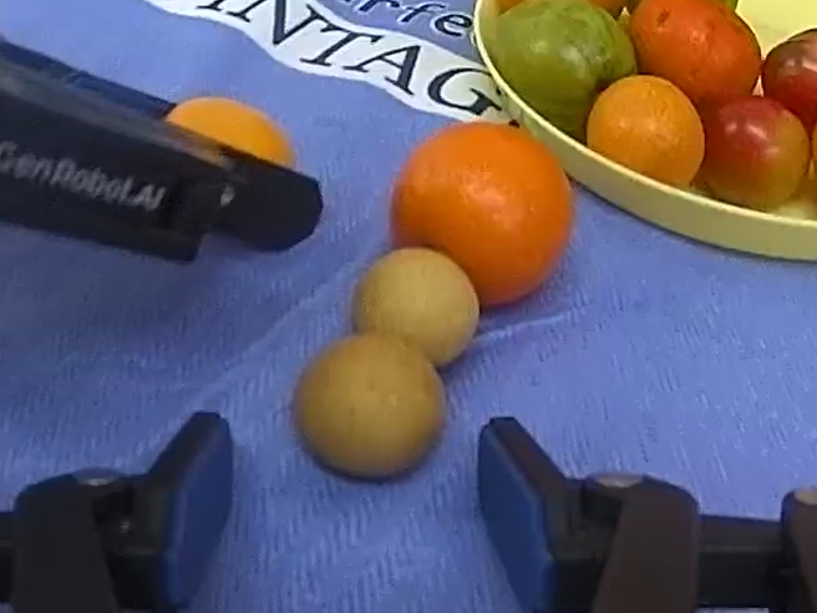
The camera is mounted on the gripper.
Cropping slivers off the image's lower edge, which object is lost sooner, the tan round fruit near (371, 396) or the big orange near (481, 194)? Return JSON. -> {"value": "the tan round fruit"}
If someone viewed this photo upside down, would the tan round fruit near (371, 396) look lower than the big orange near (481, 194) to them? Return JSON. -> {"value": "no"}
